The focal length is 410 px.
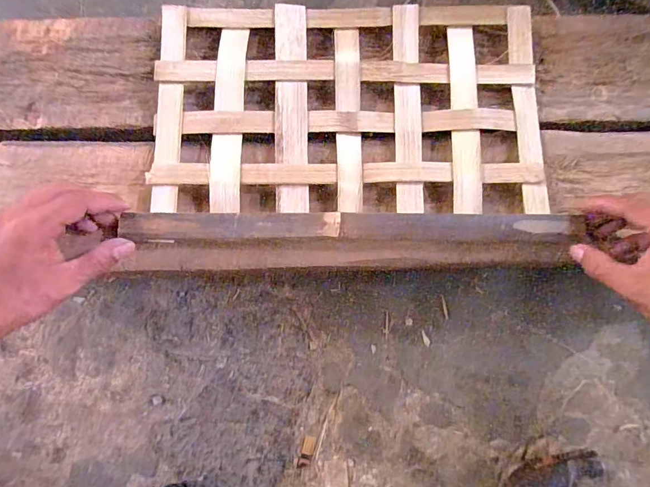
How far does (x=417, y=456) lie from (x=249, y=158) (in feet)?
1.058

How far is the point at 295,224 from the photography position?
0.349 metres

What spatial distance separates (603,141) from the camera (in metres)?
0.379

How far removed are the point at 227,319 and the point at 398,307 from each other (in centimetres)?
17.1

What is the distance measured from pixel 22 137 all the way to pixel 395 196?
341 mm

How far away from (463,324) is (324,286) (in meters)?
0.145

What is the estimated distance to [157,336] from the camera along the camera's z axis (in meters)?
0.413

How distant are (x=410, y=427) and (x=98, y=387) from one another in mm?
307

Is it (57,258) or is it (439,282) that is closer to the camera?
(57,258)

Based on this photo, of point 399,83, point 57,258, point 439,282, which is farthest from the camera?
point 439,282

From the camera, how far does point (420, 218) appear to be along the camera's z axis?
360 millimetres

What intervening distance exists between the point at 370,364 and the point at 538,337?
171 mm

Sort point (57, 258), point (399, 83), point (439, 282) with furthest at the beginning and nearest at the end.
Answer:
point (439, 282), point (399, 83), point (57, 258)

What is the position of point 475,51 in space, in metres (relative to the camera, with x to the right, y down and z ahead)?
(0.142, -0.181, 0.383)

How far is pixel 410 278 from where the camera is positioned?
1.366ft

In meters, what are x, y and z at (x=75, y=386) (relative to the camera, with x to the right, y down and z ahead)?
(-0.244, 0.140, 0.412)

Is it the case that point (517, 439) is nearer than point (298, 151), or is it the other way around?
point (298, 151)

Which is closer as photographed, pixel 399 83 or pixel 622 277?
pixel 622 277

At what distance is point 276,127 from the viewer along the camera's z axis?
0.367m

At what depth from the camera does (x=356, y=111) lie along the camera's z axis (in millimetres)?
370

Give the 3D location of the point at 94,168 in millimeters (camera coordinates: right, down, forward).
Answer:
(-204, -67, 370)

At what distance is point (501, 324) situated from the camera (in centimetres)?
41.4

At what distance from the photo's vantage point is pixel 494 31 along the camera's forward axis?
38.6 cm
